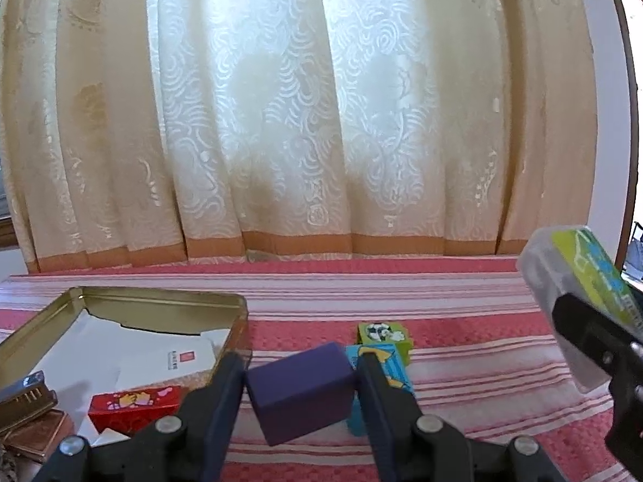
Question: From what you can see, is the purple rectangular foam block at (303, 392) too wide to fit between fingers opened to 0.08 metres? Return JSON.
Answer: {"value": false}

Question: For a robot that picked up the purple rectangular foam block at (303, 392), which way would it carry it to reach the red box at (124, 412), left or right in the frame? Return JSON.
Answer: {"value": "left"}

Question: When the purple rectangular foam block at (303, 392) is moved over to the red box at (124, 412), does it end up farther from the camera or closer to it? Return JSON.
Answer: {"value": "farther"}

